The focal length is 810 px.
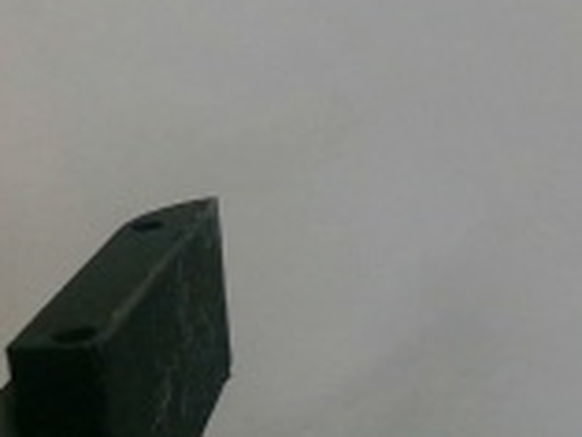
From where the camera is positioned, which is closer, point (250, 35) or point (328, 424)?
point (328, 424)

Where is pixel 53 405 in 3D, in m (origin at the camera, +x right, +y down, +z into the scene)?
(-0.021, 0.017, 0.077)

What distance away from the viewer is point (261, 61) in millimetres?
213

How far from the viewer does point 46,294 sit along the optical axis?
0.17 meters

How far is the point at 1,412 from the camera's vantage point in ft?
0.25

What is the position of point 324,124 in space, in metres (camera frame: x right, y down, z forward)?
(0.009, -0.023, 0.201)

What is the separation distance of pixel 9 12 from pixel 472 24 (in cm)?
12.1

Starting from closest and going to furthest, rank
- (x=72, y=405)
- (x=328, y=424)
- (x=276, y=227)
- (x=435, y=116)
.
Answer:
1. (x=72, y=405)
2. (x=328, y=424)
3. (x=276, y=227)
4. (x=435, y=116)

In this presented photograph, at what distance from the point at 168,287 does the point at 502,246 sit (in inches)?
4.29

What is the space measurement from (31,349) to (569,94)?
0.18 m

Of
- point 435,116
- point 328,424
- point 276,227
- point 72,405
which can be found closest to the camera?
point 72,405

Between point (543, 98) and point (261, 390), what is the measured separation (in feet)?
0.38

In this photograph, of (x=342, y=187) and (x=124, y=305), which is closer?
(x=124, y=305)

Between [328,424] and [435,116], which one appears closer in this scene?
[328,424]

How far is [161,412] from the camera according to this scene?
8.9 centimetres

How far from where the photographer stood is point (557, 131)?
0.678 ft

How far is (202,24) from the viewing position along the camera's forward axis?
22.0 centimetres

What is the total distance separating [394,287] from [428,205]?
0.03m

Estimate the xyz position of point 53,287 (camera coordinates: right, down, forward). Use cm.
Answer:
(-4.6, 1.4, 16.8)

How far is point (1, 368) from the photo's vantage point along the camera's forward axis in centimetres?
15.7

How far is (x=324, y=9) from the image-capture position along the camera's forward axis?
22.8 cm

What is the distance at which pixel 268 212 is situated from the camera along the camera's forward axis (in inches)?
7.22

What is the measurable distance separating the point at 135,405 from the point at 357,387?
0.08m
